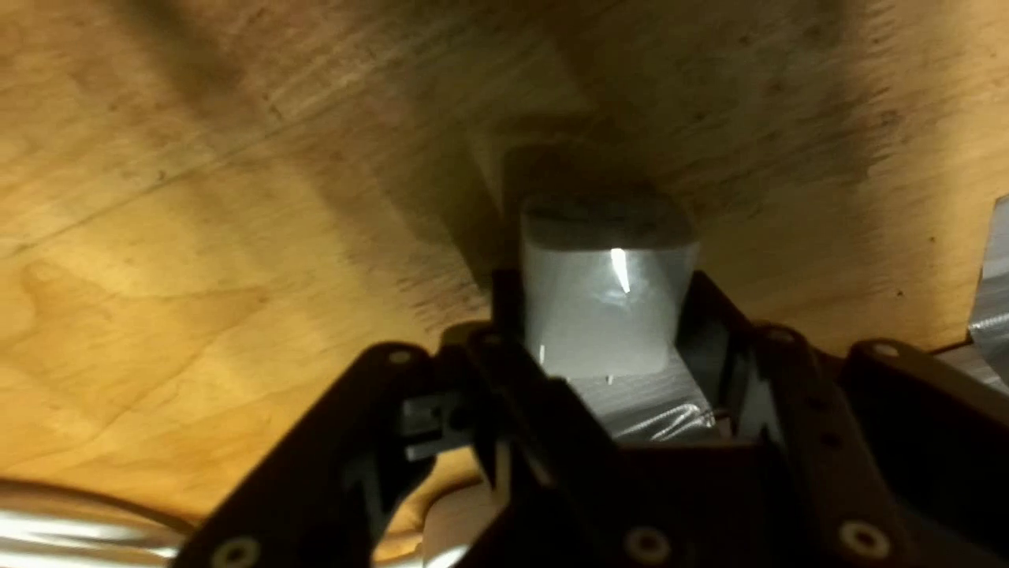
> In the real world, how wide is the charging adapter in metres? Use a full sentence.
To fit around the charging adapter, the fingers should spread 0.039 m.
> Give the depth of the charging adapter relative to the camera. Give it in metres. Use a full sentence.
The estimated depth of the charging adapter from the camera is 0.143 m.
